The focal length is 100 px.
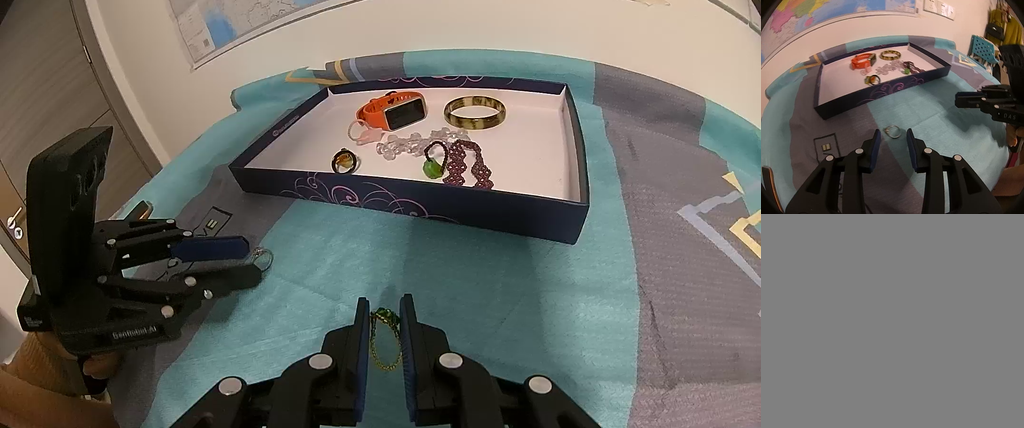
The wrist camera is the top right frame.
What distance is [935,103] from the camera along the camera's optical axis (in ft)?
0.55

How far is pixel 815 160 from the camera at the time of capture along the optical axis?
3.67 inches

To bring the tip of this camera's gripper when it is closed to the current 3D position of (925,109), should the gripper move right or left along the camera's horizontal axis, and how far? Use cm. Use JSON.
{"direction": "right", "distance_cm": 5.3}

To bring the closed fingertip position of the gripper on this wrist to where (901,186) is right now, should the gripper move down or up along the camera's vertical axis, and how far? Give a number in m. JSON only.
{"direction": "down", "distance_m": 0.056}

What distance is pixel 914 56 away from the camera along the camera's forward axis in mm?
289

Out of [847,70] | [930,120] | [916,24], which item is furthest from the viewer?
[916,24]

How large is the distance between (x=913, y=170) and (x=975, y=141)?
4.54 inches

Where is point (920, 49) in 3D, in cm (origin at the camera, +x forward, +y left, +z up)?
(28.1, -8.7, 18.1)

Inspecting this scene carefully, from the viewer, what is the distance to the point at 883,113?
152 mm

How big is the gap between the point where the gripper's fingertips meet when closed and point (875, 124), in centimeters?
2.9

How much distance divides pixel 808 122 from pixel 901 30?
0.44m

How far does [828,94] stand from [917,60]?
0.828ft

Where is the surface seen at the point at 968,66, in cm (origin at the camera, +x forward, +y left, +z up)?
(29.4, -29.5, 15.5)

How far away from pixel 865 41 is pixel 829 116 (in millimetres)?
296

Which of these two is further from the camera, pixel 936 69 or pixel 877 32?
pixel 877 32

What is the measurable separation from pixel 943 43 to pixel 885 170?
0.62 metres

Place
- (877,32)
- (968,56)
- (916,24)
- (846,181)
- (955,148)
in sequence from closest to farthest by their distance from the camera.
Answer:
(846,181), (955,148), (877,32), (916,24), (968,56)

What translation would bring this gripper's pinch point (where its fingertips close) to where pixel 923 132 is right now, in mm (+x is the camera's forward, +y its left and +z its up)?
(2, -43, -2)

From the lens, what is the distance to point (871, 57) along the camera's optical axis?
22.2 cm

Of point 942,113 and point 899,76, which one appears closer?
point 942,113

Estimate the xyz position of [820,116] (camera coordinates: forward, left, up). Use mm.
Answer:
(140, 124, -18)

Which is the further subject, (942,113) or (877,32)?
(877,32)

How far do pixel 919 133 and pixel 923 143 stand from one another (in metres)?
0.04

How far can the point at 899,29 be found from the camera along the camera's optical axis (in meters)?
0.33

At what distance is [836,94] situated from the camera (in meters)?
0.17

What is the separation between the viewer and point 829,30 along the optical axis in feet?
0.71

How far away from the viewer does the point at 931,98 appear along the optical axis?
0.17m
